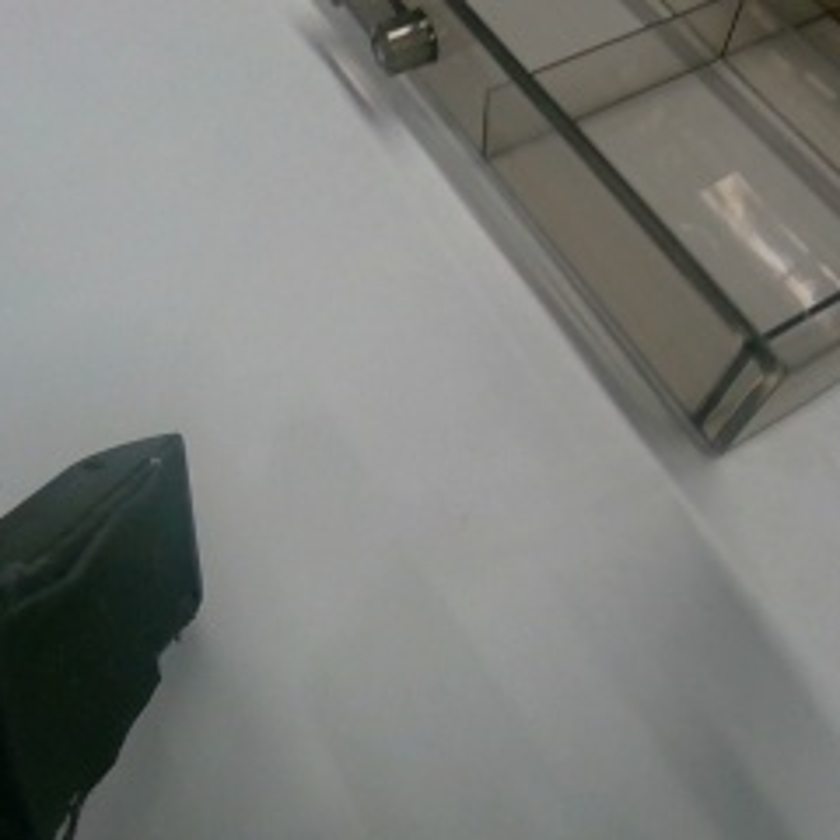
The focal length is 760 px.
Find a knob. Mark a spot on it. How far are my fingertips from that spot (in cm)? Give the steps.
Where the fingertips would meet: pixel (545, 463), depth ≈ 11.2 cm
Knob: pixel (404, 40), depth ≈ 15.2 cm
Ahead = object depth - fingertip depth = 15.2 - 11.2 = 4.0 cm
Right of the fingertips ≈ -2.5 cm
Down from the fingertips ≈ -8.3 cm
Total distance = √(ahead² + right² + down²) = √(4.0² + (-2.5)² + (-8.3)²) = 9.5 cm
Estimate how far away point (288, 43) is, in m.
0.17
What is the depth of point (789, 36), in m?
0.19
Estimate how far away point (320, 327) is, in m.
0.14
